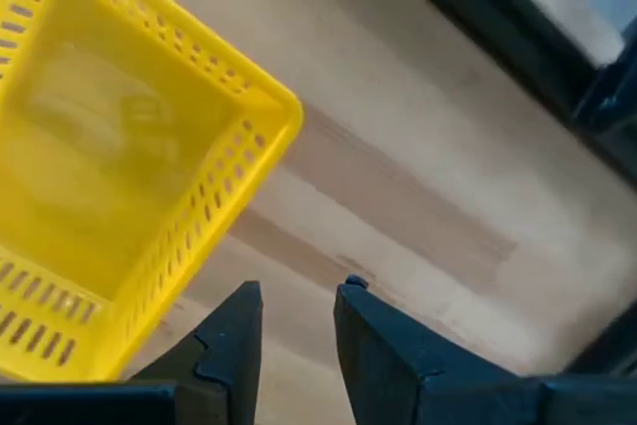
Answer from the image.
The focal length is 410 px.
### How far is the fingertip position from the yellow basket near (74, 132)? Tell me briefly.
The yellow basket lies roughly 13.6cm from the fingertips.

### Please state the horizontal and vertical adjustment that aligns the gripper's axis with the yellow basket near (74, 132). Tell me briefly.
Go 9.6cm to the left and 3.1cm up.

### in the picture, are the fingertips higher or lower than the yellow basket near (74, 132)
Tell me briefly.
In the picture, the fingertips appear lower than the yellow basket near (74, 132).

